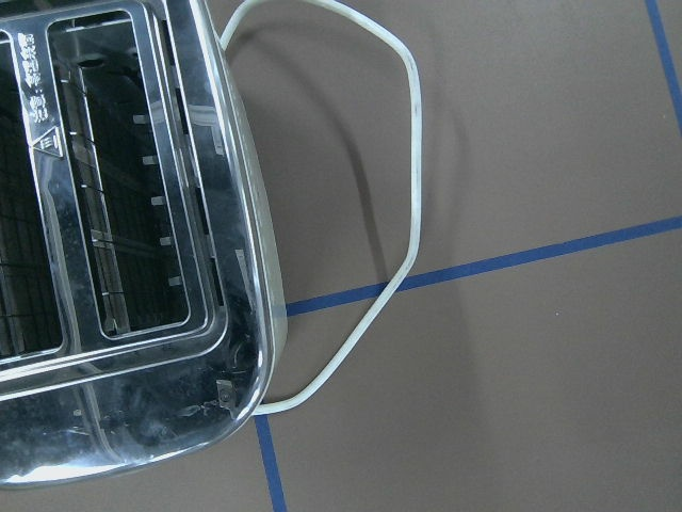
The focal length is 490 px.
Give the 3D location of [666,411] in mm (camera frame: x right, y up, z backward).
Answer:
(267, -126, -404)

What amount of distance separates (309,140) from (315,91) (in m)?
0.041

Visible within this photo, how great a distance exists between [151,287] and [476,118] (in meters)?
0.286

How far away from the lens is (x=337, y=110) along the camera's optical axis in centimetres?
40.3

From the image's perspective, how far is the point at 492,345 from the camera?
39.9 centimetres

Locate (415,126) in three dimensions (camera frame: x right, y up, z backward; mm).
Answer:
(59, 105, -396)

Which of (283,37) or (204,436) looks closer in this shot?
(204,436)

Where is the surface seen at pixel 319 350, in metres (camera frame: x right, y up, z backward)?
(-0.017, -0.073, -0.390)

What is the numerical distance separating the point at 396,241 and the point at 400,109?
109 millimetres

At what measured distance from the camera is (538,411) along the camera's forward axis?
397 mm

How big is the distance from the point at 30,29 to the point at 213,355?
0.536 feet

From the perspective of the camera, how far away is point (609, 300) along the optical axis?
407 millimetres

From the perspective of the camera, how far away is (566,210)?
1.343 ft

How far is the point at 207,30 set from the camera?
0.222m

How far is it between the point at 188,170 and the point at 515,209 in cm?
28.4

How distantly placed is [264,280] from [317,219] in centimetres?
18.1

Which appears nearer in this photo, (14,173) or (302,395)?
(14,173)

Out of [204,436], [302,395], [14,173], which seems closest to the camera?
[204,436]

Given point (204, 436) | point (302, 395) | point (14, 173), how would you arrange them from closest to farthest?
point (204, 436)
point (14, 173)
point (302, 395)

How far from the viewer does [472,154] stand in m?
0.408

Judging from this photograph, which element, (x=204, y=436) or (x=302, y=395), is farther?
(x=302, y=395)

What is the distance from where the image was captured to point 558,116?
41.4 cm

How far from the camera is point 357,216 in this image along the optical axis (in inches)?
15.69
